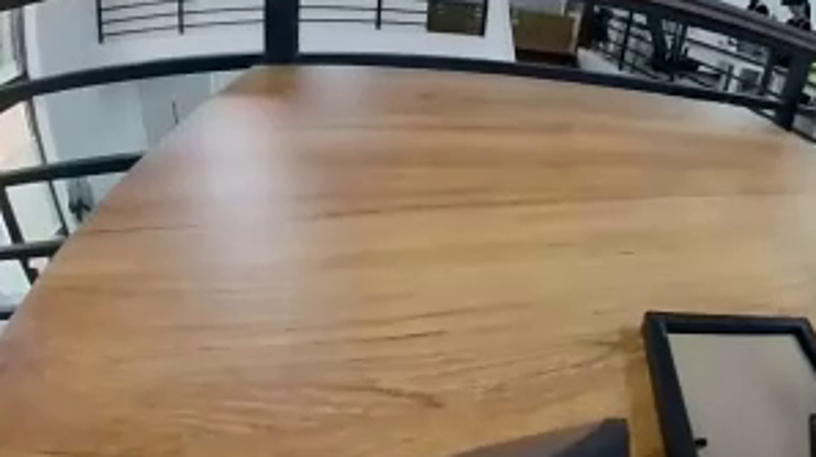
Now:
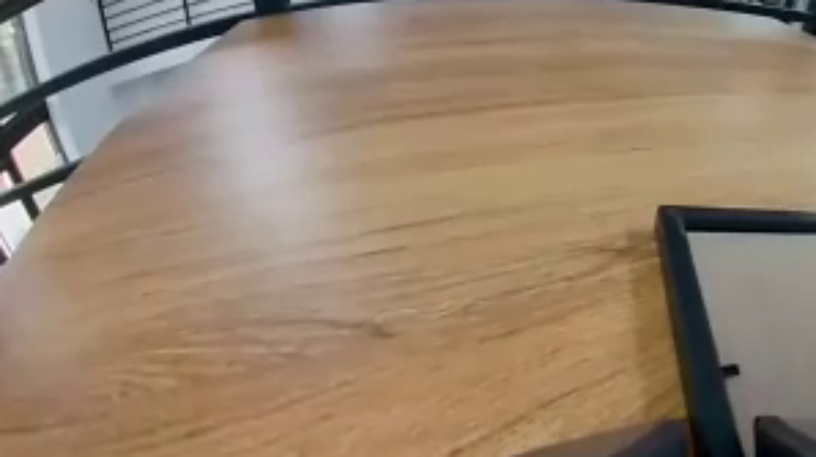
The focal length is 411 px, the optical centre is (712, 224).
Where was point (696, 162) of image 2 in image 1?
[674, 266]
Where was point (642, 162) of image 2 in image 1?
[628, 264]
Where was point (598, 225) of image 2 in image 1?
[594, 321]
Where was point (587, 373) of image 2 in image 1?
hidden
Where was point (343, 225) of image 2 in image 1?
[388, 308]
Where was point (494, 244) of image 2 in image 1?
[515, 335]
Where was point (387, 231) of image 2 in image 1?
[426, 317]
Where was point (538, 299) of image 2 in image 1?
[553, 382]
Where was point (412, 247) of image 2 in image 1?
[449, 333]
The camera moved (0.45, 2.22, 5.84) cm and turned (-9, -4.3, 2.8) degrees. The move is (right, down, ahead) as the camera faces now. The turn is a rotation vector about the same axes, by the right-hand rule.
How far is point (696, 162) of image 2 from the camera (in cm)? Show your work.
In image 1: (674, 266)
Lens distortion: small
Corrected for the turn = (674, 266) rotated by (9, 4.3, -2.8) degrees = (706, 202)
Parallax in y = 202 - 162 = 40 px
Pixels from centre = 202 - 224 = -22 px
Depth = (focal length * move down - pixels from centre * move ahead) / parallax = (411 * 2.22 - (-22) * 5.84) / 40 = (912.42 - (-128.48)) / 40 = 1040.9 / 40 = 26.0 cm
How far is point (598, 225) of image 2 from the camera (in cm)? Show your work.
In image 1: (594, 321)
Lens distortion: small
Corrected for the turn = (594, 321) rotated by (9, 4.3, -2.8) degrees = (632, 258)
Parallax in x = 632 - 598 = 34 px
Pixels from centre = 632 - 712 = -80 px
Depth = (focal length * move right - pixels from centre * move ahead) / parallax = (411 * 0.45 - (-80) * 5.84) / 34 = (184.95 - (-467.2)) / 34 = 652.15 / 34 = 19.2 cm
